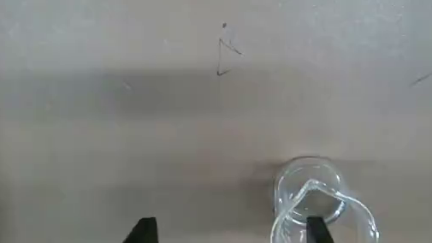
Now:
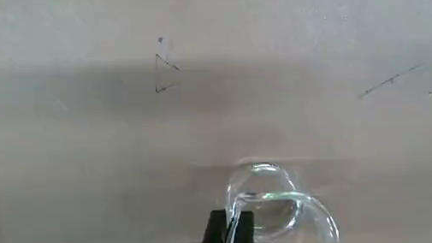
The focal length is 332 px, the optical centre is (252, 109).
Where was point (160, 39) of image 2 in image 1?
[224, 25]
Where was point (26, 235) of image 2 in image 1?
[86, 209]
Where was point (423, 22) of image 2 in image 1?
out of view
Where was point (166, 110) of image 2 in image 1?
[226, 93]
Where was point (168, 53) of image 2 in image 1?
[231, 38]
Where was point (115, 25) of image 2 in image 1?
[182, 10]
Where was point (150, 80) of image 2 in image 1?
[212, 63]
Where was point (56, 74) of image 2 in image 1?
[124, 56]
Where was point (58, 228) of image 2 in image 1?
[117, 203]
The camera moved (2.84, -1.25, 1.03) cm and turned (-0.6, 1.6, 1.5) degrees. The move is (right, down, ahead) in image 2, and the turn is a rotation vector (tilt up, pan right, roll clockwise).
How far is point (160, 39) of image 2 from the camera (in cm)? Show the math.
Same point in image 1: (224, 25)
Lens distortion: small
Without the rotation = (224, 25) rotated by (0.6, -1.6, -1.5) degrees = (212, 22)
Parallax in x = 212 - 160 = 52 px
Pixels from centre = 212 - 252 = -40 px
Depth = (focal length * move right - pixels from centre * move ahead) / parallax = (332 * 2.84 - (-40) * 1.03) / 52 = (942.88 - (-41.2)) / 52 = 984.08 / 52 = 18.9 cm
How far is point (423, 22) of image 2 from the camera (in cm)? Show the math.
Same point in image 1: out of view, so can't triangulate
Estimated depth: about 18.2 cm
